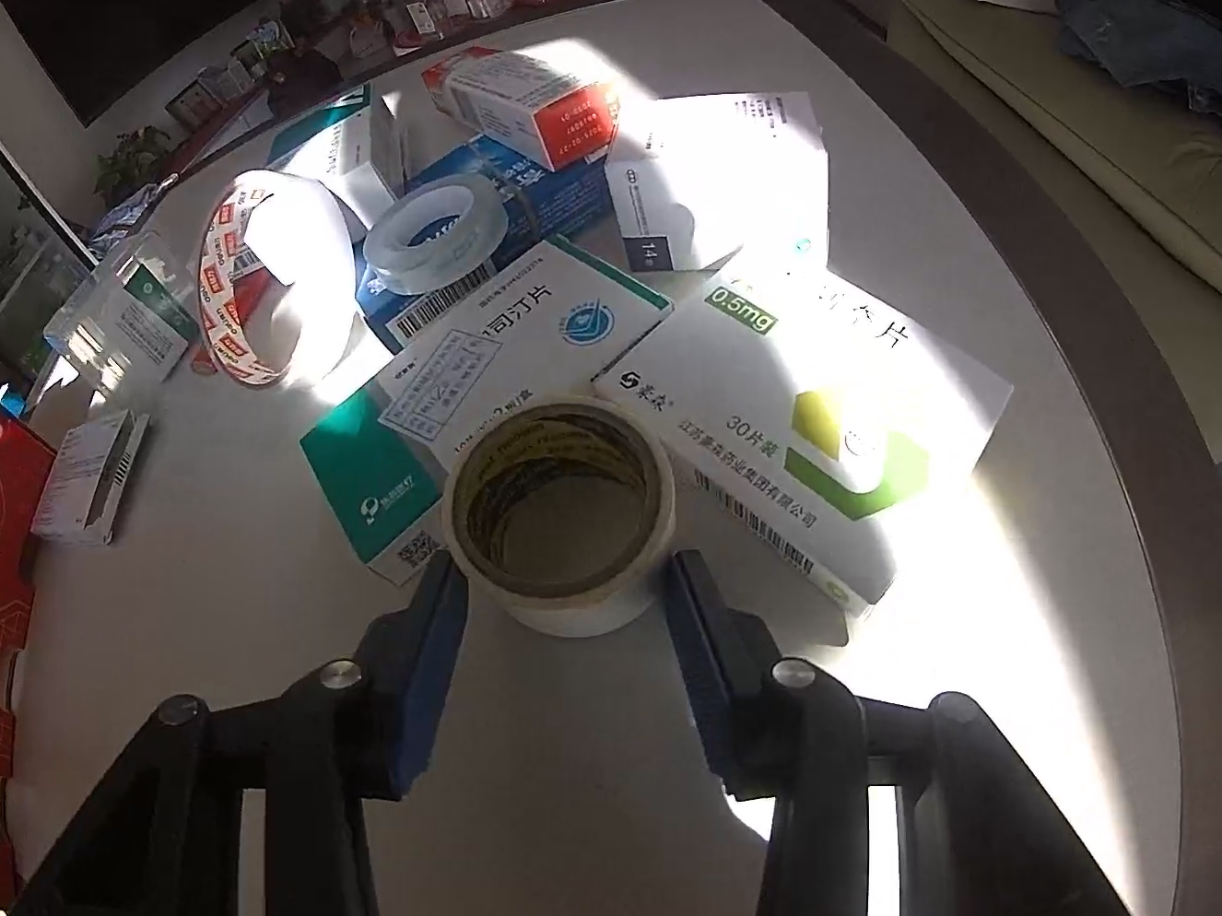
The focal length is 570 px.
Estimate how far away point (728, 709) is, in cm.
6.8
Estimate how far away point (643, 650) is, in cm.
11.7
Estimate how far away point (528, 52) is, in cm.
34.4
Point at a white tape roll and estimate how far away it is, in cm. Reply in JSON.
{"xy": [560, 506], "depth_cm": 13.0}
